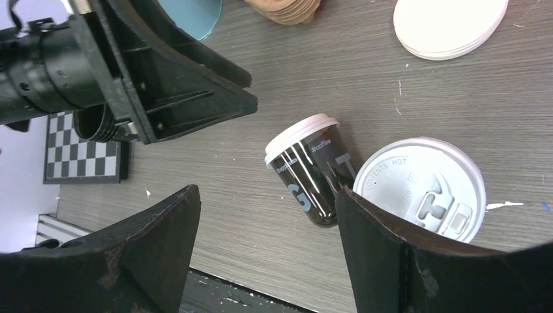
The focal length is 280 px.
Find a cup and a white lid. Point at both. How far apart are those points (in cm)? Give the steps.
Cup: at (308, 156), depth ≈ 26.9 cm
White lid: at (444, 27), depth ≈ 26.2 cm
Gap in the image plane ≈ 17.6 cm
Depth gap = 26.9 − 26.2 = 0.7 cm
Distance = √(gap in the image plane² + depth gap²) = √(17.6² + 0.7²) = 17.6 cm
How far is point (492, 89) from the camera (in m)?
0.264
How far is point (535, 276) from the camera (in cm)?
4.1
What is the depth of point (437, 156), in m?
0.192
